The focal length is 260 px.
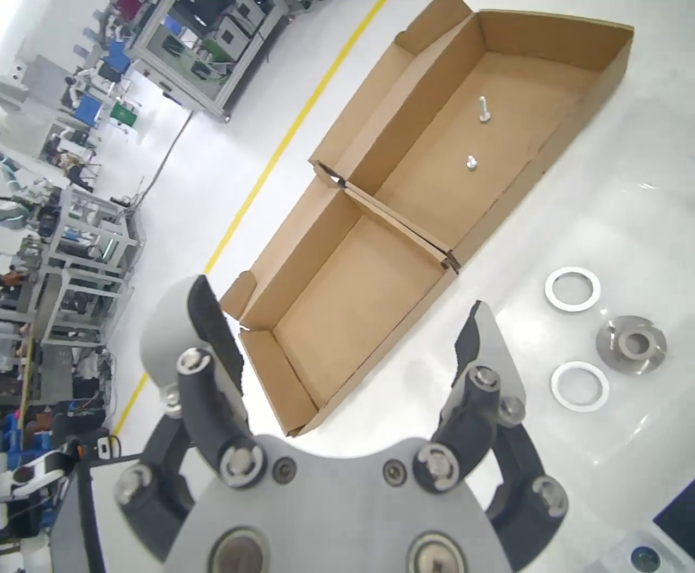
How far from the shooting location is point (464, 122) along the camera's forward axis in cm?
38.6

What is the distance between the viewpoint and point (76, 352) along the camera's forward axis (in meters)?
3.524

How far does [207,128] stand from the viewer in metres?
2.770

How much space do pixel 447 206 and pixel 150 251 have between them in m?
3.492

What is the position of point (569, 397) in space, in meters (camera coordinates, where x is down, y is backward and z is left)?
(0.109, -0.248, -0.234)

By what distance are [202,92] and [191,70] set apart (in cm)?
19.1

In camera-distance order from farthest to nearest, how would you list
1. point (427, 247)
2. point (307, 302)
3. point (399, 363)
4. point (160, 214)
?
1. point (160, 214)
2. point (307, 302)
3. point (399, 363)
4. point (427, 247)

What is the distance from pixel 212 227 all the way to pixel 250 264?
72.8 centimetres

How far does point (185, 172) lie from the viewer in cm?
284.5

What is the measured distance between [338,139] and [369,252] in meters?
0.321

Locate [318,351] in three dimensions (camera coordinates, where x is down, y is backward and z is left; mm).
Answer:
(105, -443, 34)

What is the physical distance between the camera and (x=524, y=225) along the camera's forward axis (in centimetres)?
31.3

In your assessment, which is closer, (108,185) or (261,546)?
(261,546)

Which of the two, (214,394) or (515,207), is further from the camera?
(515,207)

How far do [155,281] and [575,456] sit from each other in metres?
3.300

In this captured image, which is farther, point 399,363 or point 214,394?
point 399,363

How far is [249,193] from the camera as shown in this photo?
2.046m

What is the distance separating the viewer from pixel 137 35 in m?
1.832

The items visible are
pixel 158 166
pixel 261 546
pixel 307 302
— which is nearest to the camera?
pixel 261 546

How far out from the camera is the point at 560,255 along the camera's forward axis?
28.6 cm

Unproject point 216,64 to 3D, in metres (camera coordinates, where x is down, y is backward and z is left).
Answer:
(-2.155, -2.344, 1.168)

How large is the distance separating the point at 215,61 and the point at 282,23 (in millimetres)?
770

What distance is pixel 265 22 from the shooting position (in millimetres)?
2276
